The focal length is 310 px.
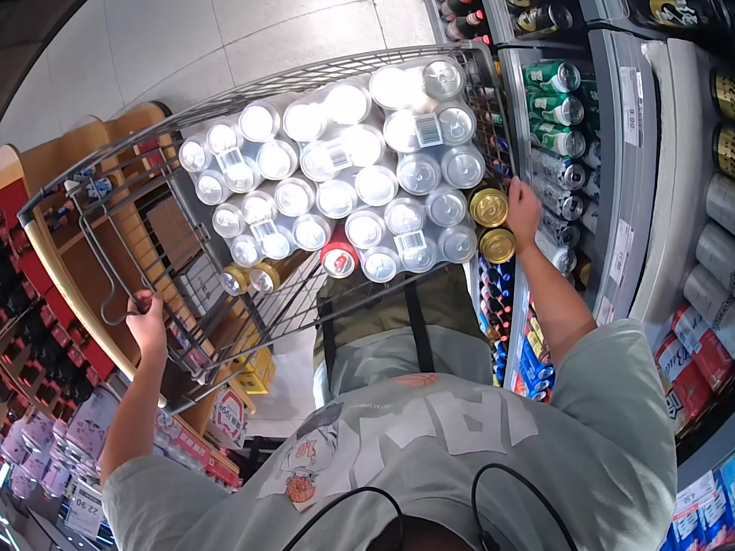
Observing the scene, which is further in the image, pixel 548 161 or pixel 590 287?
pixel 548 161

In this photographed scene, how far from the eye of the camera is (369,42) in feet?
2.921

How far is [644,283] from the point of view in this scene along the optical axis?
363 millimetres

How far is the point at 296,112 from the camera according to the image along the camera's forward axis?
1.232 feet

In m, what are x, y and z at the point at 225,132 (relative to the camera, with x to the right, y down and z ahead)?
(-0.214, -0.217, 0.392)

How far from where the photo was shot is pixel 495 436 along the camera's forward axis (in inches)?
8.16

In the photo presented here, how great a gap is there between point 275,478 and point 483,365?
1.429 feet

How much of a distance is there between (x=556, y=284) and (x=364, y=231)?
0.307 metres

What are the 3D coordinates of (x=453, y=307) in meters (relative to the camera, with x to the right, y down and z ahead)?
(0.182, 0.068, 0.628)

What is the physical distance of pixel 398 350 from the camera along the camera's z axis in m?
0.569

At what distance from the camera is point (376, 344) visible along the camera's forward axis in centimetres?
60.7

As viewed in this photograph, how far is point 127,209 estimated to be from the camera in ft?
2.608

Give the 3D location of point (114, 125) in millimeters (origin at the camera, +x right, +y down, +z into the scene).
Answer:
(-1057, -634, 833)

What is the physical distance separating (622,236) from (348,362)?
0.544 meters

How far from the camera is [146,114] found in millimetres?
863

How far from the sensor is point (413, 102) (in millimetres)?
352

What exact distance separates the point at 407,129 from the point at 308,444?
1.305 feet

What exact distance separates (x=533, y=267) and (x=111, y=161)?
1.186 meters

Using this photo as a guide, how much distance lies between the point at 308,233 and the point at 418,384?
0.290 m
